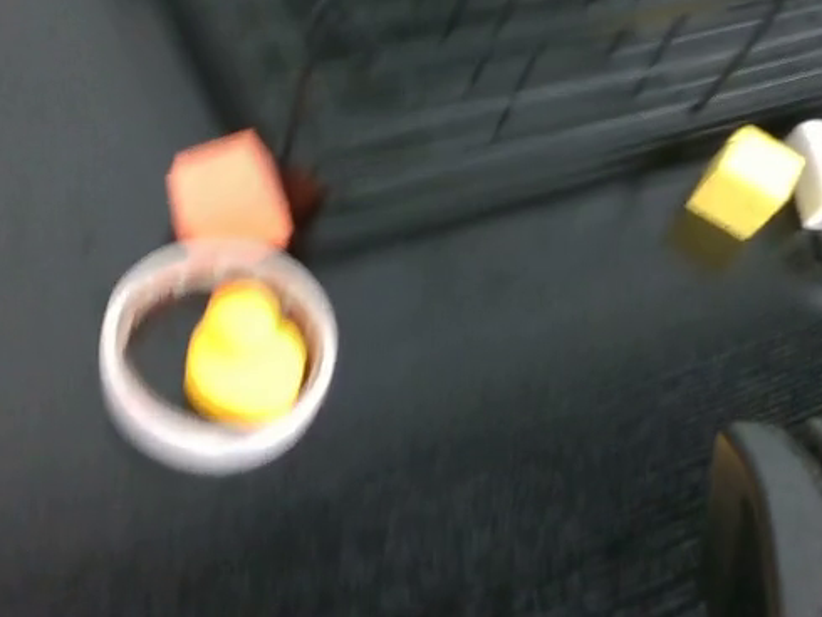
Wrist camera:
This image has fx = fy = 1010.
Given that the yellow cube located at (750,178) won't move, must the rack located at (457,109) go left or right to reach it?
Right.

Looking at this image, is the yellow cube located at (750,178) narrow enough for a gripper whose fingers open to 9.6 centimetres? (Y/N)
Y.

